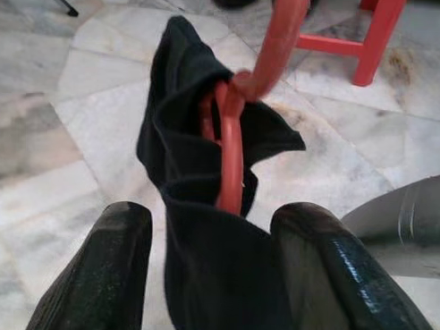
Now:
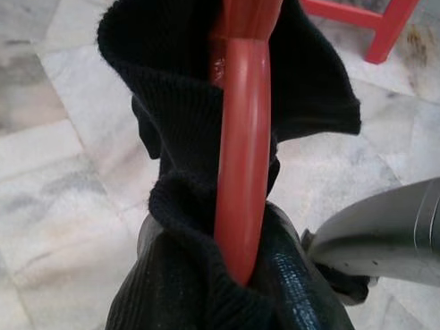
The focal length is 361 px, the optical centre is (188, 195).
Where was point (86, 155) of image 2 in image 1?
[101, 191]
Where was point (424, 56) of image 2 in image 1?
[407, 76]
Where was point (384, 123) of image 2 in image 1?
[376, 140]
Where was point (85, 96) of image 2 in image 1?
[97, 137]
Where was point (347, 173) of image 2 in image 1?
[347, 189]
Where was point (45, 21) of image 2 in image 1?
[56, 74]
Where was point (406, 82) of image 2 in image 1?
[393, 100]
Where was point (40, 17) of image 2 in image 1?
[52, 70]
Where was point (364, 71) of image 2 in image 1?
[353, 93]
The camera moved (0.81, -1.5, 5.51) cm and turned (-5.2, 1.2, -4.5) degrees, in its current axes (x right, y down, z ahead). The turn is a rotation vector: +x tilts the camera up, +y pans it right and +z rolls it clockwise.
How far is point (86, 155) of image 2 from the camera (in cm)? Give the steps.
Match in image 1: (101, 191)
Lens distortion: small
Without the rotation = (101, 191) rotated by (5.2, -1.2, 4.5) degrees = (94, 151)
Parallax in x = 94 − 86 = 8 px, too small to triangulate
Estimated depth ≈ 88.3 cm
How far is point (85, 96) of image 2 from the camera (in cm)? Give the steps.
Match in image 1: (97, 137)
Lens distortion: small
Without the rotation = (97, 137) rotated by (5.2, -1.2, 4.5) degrees = (93, 95)
Parallax in x = 93 − 85 = 8 px, too small to triangulate
Estimated depth ≈ 94.1 cm
